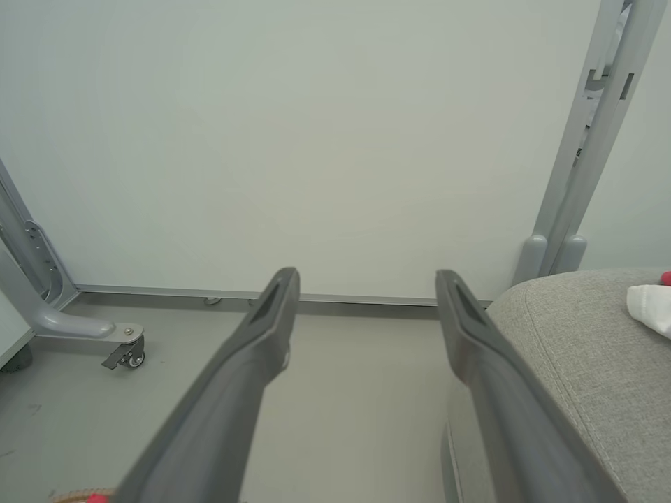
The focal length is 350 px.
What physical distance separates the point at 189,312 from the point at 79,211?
0.30 m

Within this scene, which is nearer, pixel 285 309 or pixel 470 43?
pixel 285 309

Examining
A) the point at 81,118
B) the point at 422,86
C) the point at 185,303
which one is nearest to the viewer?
the point at 422,86

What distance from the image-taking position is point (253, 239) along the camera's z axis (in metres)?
0.66

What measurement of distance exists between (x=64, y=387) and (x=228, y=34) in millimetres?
686

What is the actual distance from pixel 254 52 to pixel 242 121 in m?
0.10

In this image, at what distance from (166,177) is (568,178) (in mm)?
670

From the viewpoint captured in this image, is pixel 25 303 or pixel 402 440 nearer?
pixel 402 440

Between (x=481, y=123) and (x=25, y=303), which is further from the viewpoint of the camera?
(x=25, y=303)

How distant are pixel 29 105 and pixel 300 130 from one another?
1.475ft

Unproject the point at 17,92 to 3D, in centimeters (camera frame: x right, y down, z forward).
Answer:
(-51.0, -25.6, 55.0)

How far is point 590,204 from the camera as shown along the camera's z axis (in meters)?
0.54

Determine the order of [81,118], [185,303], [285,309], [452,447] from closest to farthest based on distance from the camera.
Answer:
[285,309] → [452,447] → [81,118] → [185,303]

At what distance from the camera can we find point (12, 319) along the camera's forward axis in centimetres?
62.2

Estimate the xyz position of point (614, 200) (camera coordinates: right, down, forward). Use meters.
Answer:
(0.457, -0.084, 0.529)

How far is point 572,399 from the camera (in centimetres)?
23.3

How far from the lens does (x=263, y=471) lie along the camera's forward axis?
50.8cm

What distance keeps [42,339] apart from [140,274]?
26.5cm

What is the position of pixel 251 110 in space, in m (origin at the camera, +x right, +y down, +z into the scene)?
(-0.126, -0.214, 0.527)

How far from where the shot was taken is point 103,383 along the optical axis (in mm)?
656

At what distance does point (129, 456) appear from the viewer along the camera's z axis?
21.24 inches

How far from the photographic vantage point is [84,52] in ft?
1.66

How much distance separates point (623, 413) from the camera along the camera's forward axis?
0.687 ft
